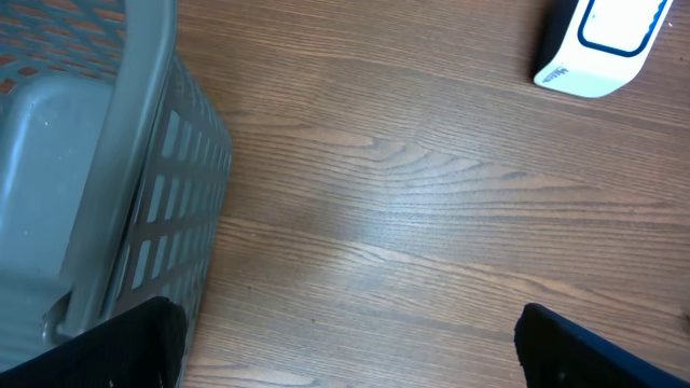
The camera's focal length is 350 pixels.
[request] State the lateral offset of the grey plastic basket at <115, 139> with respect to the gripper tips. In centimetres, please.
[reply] left 7.6
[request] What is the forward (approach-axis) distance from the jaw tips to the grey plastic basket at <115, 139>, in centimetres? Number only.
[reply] 4.1
